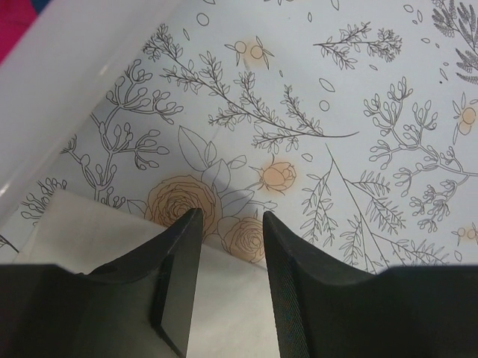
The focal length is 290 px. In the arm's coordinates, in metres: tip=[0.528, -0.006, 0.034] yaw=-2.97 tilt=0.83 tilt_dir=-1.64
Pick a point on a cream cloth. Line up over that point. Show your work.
Cream cloth: pixel (80, 234)
Going straight down, the gripper lands at: (225, 213)
Offset right in the image ≈ -0.075 m
Offset up in the image ≈ -0.008 m
Image right, in the arm's axes = (cos(yaw), sin(yaw)) = (cos(-2.97), sin(-2.97)) = (-0.985, -0.171)
Image up, in the arm's axes = (-sin(yaw), cos(yaw)) = (0.171, -0.985)
Move = offset right × image right + offset up × image up = -0.075 × (-0.985, -0.171) + (-0.008) × (0.171, -0.985) = (0.073, 0.021) m
New position = tip + move = (0.528, -0.006) + (0.073, 0.021) = (0.601, 0.015) m
Distance to move = √(0.073² + 0.021²) = 0.076 m
Lined up already (within 0.02 m)? 0.076 ≥ 0.02, so no
